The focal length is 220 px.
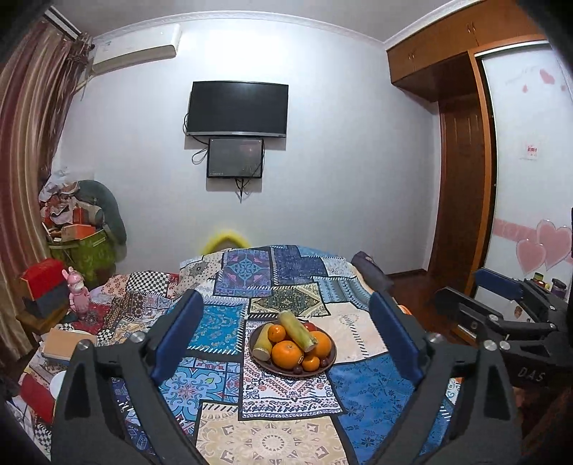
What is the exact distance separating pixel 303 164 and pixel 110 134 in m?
1.633

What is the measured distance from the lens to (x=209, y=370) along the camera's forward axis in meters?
0.345

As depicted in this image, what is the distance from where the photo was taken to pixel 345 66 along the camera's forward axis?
152.1 cm

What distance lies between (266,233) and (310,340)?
4.465 feet

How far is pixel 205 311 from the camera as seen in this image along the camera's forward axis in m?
0.618

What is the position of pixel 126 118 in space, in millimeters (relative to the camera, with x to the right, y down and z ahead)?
(-1279, -890, 1227)

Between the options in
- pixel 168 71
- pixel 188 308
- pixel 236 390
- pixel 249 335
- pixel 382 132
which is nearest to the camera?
pixel 188 308

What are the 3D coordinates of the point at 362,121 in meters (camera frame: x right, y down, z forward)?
(0.658, -0.955, 1.678)

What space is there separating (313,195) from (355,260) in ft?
2.273

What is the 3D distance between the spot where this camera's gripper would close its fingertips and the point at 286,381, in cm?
33.0

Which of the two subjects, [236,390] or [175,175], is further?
[175,175]

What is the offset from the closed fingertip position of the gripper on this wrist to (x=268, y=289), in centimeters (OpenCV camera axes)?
(-6.7, 17.1, 61.7)

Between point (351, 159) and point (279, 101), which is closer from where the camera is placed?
point (279, 101)

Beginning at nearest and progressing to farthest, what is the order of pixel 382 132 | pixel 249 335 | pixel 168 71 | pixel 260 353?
pixel 260 353 → pixel 249 335 → pixel 168 71 → pixel 382 132

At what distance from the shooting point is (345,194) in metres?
1.787

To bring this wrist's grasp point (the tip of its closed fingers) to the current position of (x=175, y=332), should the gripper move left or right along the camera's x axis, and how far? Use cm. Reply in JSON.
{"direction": "left", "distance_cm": 5.0}

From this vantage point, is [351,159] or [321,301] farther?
[351,159]

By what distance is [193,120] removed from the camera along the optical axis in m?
1.321

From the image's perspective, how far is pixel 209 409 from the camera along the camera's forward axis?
24.9 cm

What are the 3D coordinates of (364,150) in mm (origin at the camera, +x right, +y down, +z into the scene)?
(669, -695, 1740)

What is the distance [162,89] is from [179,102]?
8.40 inches

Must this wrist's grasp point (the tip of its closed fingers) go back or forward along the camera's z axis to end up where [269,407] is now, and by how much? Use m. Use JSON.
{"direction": "forward", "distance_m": 0.142}

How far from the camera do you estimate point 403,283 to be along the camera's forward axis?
2038 millimetres

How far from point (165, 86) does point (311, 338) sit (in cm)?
188.5

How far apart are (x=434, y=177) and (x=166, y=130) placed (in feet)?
8.568

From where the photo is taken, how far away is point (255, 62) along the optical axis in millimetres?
1366

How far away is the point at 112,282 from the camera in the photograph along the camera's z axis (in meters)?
0.878
